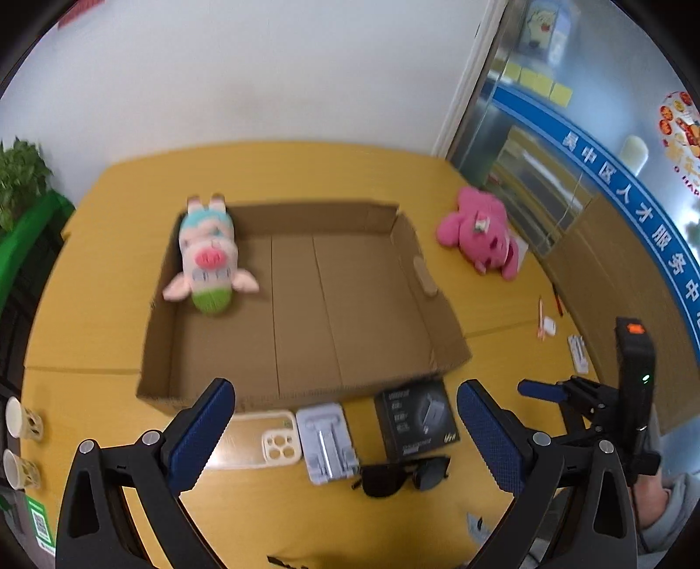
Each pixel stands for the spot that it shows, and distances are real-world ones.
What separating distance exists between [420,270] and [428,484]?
343mm

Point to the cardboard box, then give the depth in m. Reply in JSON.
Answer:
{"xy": [280, 396], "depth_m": 0.276}

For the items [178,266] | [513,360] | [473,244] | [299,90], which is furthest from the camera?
[299,90]

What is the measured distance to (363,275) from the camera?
1.639 feet

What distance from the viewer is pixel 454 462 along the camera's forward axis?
0.337 meters

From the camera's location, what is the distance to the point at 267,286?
0.442 meters

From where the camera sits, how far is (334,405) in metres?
0.348

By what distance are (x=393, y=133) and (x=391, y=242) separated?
1.981ft

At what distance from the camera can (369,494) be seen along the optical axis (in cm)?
28.8

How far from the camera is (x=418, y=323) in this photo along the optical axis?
46.5 cm

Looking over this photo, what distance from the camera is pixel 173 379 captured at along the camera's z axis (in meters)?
0.319

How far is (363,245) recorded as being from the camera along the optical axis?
54.4cm

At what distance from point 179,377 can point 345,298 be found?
0.985 feet

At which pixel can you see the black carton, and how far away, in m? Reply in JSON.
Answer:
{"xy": [415, 418], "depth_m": 0.326}

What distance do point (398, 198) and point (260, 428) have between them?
644mm

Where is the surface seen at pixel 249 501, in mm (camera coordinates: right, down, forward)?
(-125, 260, 258)

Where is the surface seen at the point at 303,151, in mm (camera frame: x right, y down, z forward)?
(-139, -480, 766)

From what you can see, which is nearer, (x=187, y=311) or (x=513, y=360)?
(x=187, y=311)

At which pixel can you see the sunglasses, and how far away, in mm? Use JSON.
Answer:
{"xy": [400, 475], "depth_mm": 296}

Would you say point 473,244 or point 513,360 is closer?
point 513,360
